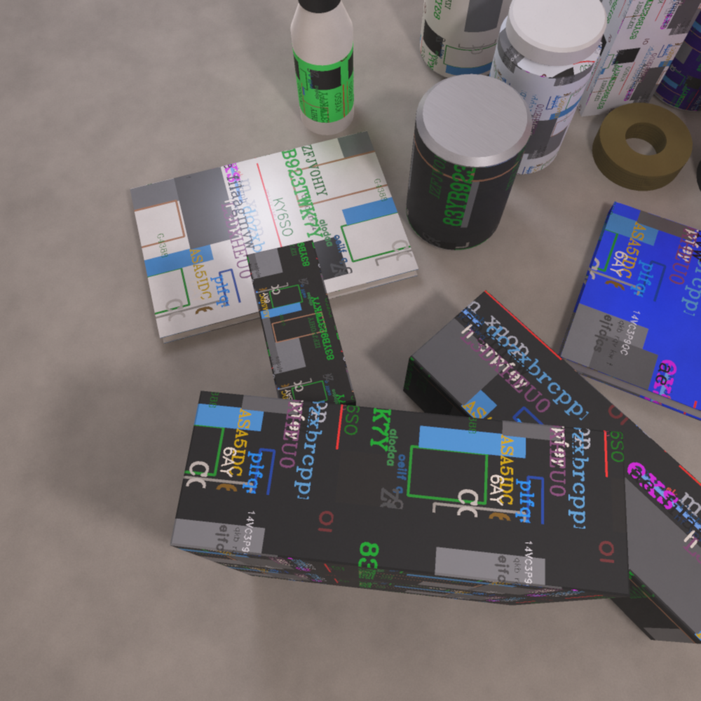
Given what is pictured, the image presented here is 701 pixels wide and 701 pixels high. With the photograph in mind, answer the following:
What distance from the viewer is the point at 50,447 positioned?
46.0cm

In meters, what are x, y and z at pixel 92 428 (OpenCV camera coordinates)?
(-0.179, 0.054, 0.465)

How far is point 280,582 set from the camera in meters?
0.43

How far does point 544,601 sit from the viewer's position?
32.6cm

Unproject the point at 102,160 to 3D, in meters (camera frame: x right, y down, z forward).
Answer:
(-0.204, -0.156, 0.549)

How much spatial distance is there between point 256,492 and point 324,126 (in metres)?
0.38

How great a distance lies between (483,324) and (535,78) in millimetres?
169

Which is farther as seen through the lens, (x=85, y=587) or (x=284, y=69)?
(x=284, y=69)

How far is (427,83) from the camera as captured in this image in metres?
0.57

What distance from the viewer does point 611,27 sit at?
0.49 m

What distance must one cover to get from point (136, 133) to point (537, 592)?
1.560ft

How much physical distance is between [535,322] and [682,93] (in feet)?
0.77

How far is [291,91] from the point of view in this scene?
22.55 inches

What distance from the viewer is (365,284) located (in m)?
0.50

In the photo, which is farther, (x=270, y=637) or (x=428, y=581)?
(x=270, y=637)

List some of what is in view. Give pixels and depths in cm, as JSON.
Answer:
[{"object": "box", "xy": [405, 501], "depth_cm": 24.7}]

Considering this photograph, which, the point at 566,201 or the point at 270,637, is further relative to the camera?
the point at 566,201

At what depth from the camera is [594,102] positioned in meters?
0.54
